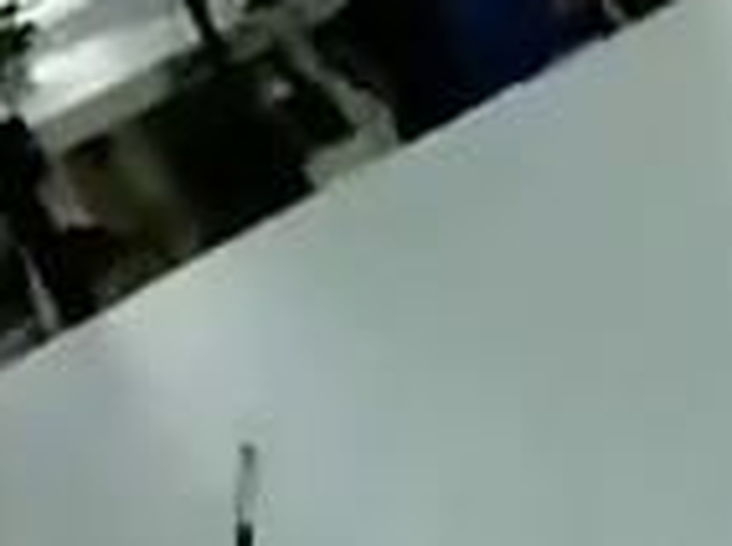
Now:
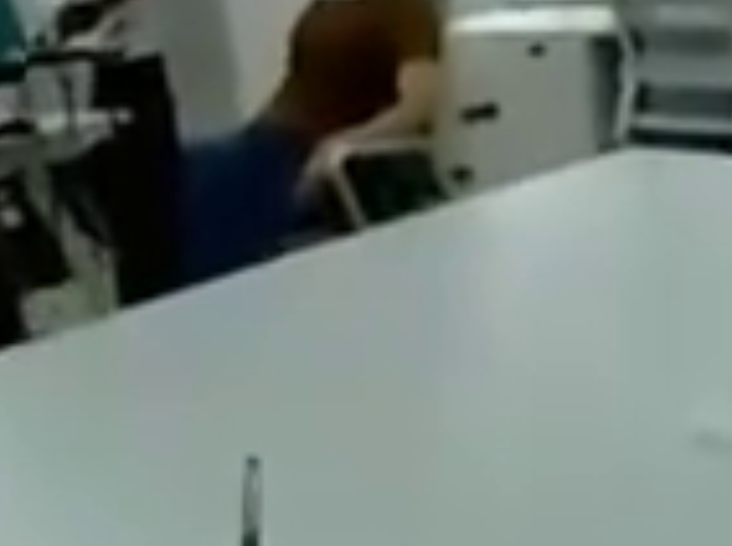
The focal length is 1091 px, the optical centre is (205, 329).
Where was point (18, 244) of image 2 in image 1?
[293, 111]
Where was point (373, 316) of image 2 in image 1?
[676, 92]
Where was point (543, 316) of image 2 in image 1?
out of view
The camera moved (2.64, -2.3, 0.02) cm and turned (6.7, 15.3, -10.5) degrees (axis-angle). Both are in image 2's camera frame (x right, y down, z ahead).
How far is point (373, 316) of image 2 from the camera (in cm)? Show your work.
Same point in image 1: (676, 92)
Lens distortion: too large to triangulate
Estimated depth ≈ 70.9 cm
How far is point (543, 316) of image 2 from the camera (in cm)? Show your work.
Same point in image 1: out of view, so can't triangulate
Estimated depth ≈ 65.7 cm
